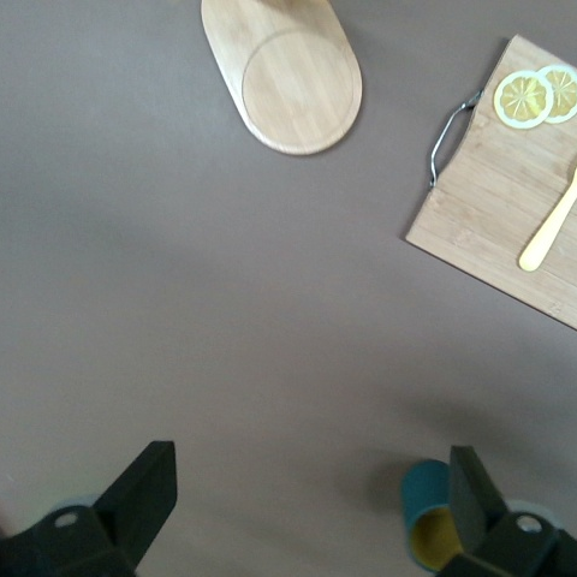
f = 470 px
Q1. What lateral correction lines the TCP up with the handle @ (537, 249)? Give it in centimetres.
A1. My estimate is 22.3 cm to the right.

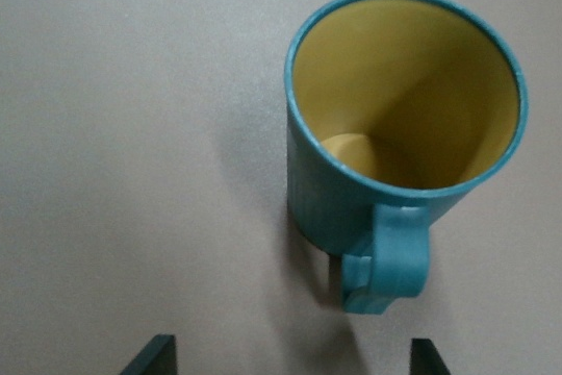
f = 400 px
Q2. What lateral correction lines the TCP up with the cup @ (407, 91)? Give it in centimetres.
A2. My estimate is 5.2 cm to the right.

